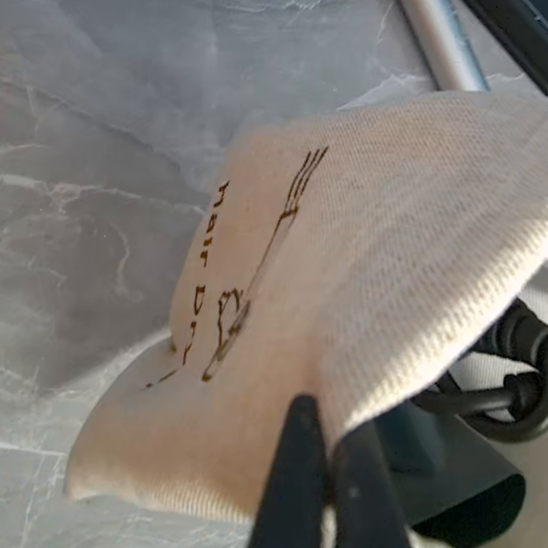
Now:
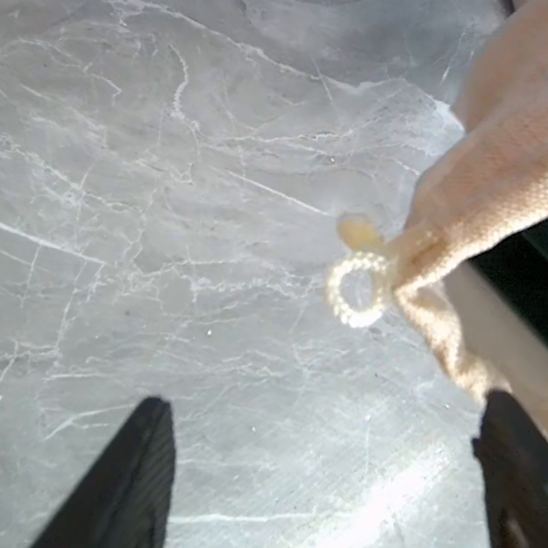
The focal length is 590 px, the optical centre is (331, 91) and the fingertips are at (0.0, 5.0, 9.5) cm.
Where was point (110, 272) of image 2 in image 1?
[68, 463]
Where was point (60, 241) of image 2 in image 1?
[17, 441]
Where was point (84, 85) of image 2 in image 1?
[29, 280]
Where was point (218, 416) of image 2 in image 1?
out of view
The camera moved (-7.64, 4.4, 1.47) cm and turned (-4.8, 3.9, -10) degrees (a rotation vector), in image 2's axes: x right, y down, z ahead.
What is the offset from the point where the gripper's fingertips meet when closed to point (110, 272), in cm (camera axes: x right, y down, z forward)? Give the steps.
In image 1: (68, 463)
Lens distortion: small
With the camera's turn undone = (68, 463) rotated by (4.8, -3.9, 10) degrees = (-25, 356)
Parallax in x = -25 − 110 = -135 px
Pixels from centre = -25 − 331 = -356 px
Depth = (focal length × move right − pixels from centre × move ahead) / parallax = (590 × (-7.64) − (-356) × 1.47) / (-135) = (-4507.6 − (-523.32)) / (-135) = -3984.28 / (-135) = 29.5 cm
Right of the camera ≈ -11.1 cm
Down from the camera ≈ 8.5 cm
From the fingertips = (right, down, depth) − fingertips = (-11.1, 8.5, 29.5) − (0.0, 5.0, 9.5) = (-11.1, 3.5, 20.0) cm
Between the fingers? no
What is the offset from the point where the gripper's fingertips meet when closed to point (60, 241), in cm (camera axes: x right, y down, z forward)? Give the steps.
In image 1: (17, 441)
Lens distortion: small
With the camera's turn undone = (17, 441) rotated by (4.8, -3.9, 10) degrees = (-75, 328)
Parallax in x = -75 − 60 = -135 px
Pixels from centre = -75 − 331 = -406 px
Depth = (focal length × move right − pixels from centre × move ahead) / parallax = (590 × (-7.64) − (-406) × 1.47) / (-135) = (-4507.6 − (-596.82)) / (-135) = -3910.78 / (-135) = 29.0 cm
Right of the camera ≈ -13.3 cm
Down from the camera ≈ 6.9 cm
From the fingertips = (right, down, depth) − fingertips = (-13.3, 6.9, 29.0) − (0.0, 5.0, 9.5) = (-13.3, 1.9, 19.5) cm
Between the fingers? no
